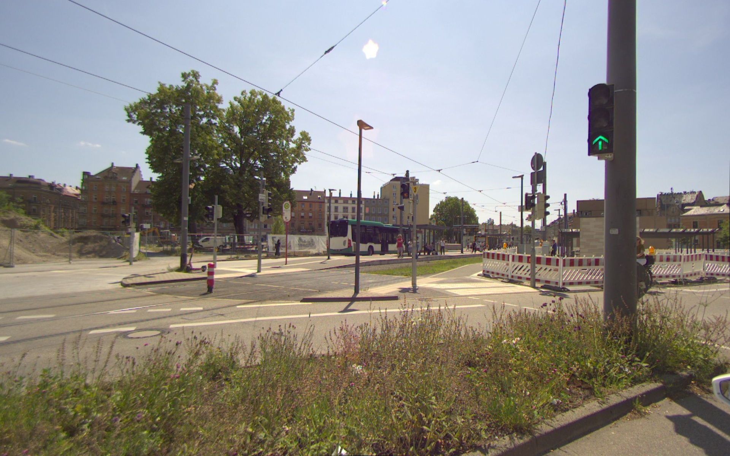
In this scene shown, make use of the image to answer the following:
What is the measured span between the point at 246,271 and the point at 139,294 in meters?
6.38

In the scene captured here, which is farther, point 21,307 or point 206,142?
point 206,142

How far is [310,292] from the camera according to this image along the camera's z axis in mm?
9802

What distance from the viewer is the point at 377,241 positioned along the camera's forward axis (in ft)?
115

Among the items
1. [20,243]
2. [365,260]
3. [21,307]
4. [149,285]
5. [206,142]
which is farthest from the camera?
[206,142]

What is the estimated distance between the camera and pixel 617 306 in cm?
448

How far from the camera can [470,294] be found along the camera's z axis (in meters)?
10.5

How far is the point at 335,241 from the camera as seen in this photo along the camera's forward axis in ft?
104

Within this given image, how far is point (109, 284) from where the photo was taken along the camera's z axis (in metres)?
11.5

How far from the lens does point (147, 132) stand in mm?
43728

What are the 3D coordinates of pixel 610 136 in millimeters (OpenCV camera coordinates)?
(2821, -1057, 4348)

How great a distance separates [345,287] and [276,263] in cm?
1099

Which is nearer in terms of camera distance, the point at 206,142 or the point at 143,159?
the point at 206,142

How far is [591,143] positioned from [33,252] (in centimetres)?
3548

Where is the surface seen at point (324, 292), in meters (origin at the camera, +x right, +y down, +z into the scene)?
(-1.12, 1.55, 9.73)

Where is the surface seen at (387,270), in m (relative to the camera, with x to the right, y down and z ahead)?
(0.93, 1.80, 17.73)

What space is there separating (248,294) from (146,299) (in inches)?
91.5

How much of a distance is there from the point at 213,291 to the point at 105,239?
29763mm

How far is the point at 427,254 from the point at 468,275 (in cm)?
1716

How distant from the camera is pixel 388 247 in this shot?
36.9 metres

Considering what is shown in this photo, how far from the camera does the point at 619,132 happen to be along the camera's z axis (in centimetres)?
454

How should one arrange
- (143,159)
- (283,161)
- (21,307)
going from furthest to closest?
(283,161) → (143,159) → (21,307)

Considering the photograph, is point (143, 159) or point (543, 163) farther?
point (143, 159)
